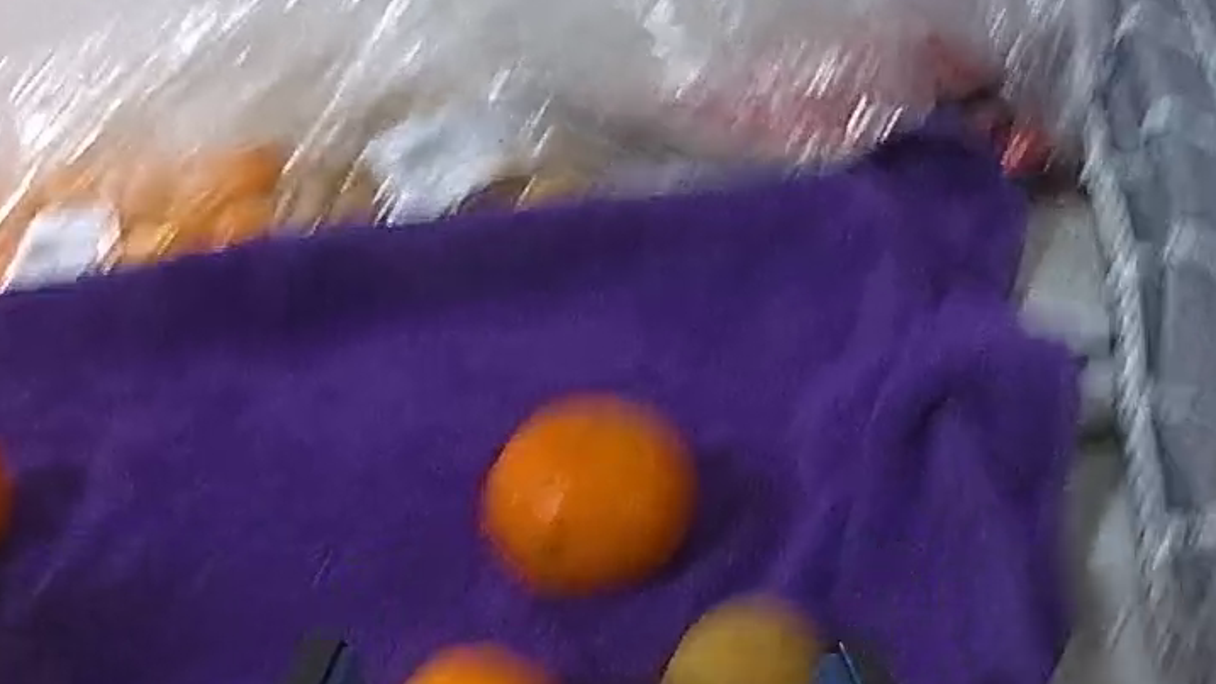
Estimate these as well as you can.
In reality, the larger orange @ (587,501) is 4.3 centimetres wide.
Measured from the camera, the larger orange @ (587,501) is 20.2 centimetres away.
